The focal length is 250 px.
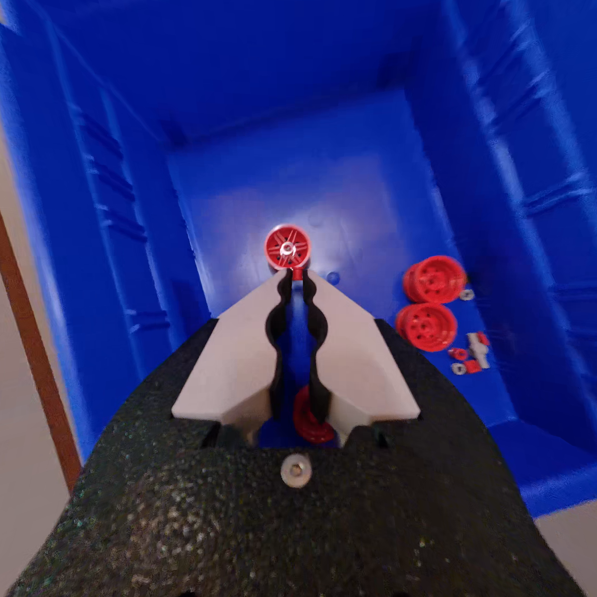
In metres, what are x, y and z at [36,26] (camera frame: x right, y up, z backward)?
(-0.105, 0.109, -0.101)

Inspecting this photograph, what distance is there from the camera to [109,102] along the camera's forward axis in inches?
5.25

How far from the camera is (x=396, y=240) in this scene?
0.182 m

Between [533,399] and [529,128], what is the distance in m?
0.152

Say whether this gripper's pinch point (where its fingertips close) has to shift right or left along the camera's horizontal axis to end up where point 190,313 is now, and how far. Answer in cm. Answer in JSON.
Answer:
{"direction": "left", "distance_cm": 6.5}

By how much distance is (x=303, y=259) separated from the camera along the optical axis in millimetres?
164

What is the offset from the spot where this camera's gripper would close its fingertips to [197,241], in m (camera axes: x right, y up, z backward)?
(-0.073, 0.027, -0.028)

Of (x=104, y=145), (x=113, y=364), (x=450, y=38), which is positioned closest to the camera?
(x=113, y=364)

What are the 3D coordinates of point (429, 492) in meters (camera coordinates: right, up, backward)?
(0.025, -0.036, -0.047)

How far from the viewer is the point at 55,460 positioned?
0.173 meters

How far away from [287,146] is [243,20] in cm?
6.7

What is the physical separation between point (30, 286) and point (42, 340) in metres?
0.041

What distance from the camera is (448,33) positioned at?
14.0cm

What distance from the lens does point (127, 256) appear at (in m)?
0.113

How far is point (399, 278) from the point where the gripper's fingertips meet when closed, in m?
0.078

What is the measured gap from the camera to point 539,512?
12.3 cm

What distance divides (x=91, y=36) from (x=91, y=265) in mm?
114

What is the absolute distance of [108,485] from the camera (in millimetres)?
51

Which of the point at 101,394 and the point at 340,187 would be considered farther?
the point at 340,187

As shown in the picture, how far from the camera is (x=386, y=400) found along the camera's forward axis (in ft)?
0.222

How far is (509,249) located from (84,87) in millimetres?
234

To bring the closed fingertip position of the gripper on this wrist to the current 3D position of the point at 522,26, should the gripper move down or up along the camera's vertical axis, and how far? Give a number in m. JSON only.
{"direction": "up", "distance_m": 0.105}

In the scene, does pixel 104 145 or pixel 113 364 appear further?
pixel 104 145

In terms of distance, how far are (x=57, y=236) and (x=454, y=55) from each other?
0.700 ft

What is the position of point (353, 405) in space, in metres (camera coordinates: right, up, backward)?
(0.015, -0.028, -0.066)

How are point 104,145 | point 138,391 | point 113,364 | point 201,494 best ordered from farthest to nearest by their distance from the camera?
point 104,145 → point 113,364 → point 138,391 → point 201,494

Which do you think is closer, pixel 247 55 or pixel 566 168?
pixel 566 168
